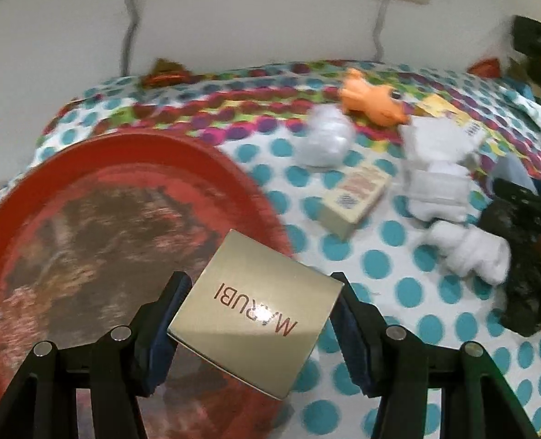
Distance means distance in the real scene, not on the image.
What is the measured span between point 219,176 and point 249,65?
0.24 metres

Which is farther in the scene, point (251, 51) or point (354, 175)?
point (251, 51)

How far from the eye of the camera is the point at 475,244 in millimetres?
168

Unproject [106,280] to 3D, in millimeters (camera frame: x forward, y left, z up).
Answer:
(200, 133, -52)

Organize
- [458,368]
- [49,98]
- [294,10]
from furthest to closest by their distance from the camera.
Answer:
[49,98] > [294,10] > [458,368]

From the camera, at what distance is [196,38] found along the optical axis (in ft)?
1.06

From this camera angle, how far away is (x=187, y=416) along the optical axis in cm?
14.7

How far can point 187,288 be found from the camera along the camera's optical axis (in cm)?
10.2

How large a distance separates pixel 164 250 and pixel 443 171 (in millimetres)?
234

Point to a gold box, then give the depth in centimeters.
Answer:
(256, 312), 8.5 centimeters

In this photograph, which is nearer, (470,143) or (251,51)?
(470,143)

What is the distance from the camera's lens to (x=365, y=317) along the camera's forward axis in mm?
85

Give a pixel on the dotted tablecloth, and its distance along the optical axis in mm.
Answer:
[389, 261], 206 mm

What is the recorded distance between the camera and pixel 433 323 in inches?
6.93

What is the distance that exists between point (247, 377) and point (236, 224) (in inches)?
6.22

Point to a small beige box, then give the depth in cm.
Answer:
[357,194], 20.5 cm

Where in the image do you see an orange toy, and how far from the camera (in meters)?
[373,100], 0.261 meters

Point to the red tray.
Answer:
(31,224)

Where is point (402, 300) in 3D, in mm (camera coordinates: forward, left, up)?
(188, -98, -61)

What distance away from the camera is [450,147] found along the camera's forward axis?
21.6 cm

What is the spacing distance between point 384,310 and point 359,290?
0.080ft

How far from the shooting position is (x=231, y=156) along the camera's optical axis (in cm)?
26.9
